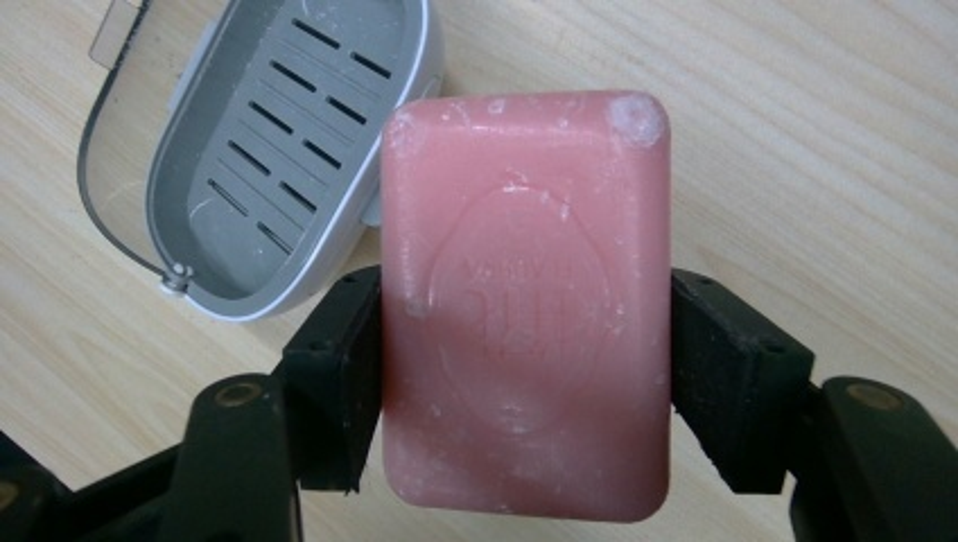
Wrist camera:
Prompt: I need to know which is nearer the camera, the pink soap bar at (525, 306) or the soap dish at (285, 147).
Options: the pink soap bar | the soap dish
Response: the pink soap bar

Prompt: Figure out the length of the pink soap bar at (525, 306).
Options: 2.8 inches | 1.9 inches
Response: 2.8 inches

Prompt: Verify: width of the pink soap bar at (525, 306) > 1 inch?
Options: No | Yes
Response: Yes

